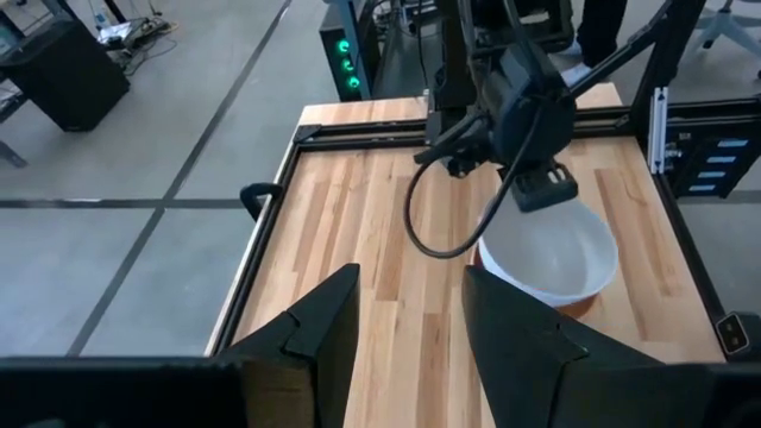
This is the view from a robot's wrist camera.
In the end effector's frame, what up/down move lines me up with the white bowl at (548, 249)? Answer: 14.4 cm down
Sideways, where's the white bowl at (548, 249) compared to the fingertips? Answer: 19.4 cm to the right
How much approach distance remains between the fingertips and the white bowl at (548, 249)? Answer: approximately 33.9 cm
